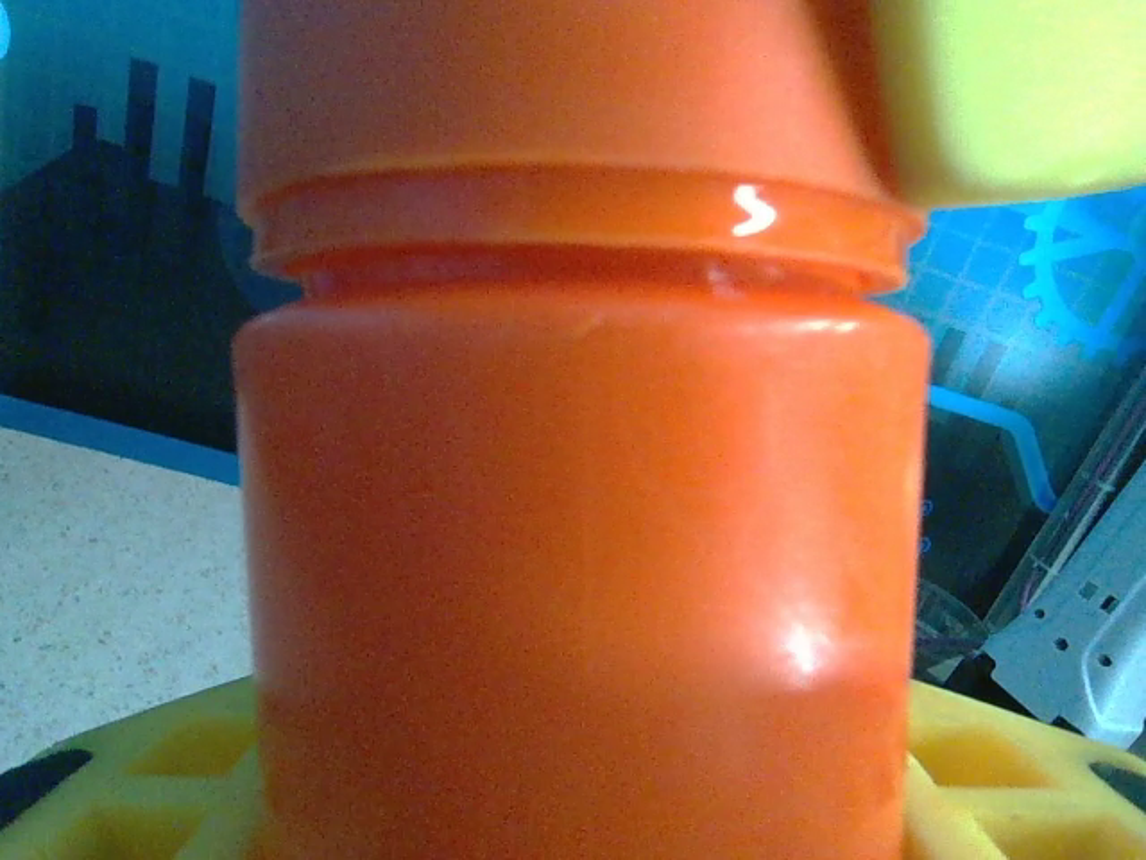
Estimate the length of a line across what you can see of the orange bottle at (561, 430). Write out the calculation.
Real size ≈ 5.2 cm
Edge pixels: (240, 430), (921, 430)
Size in pixels = 921 - 240 = 681 px
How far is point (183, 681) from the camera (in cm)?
39.1
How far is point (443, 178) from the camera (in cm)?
4.5
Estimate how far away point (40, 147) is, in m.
0.539
